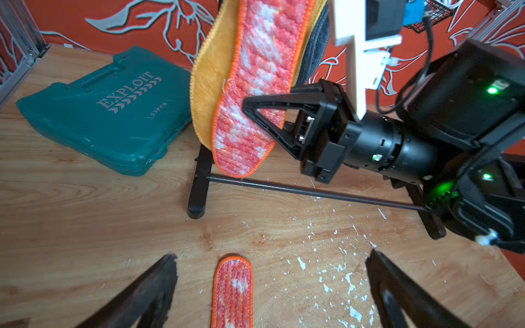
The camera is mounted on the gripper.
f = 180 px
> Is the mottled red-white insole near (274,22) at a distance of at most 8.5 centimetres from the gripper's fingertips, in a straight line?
no
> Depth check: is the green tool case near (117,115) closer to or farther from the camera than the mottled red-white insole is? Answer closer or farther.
farther
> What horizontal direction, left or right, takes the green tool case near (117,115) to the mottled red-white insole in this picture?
right
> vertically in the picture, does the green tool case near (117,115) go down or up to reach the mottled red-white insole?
up
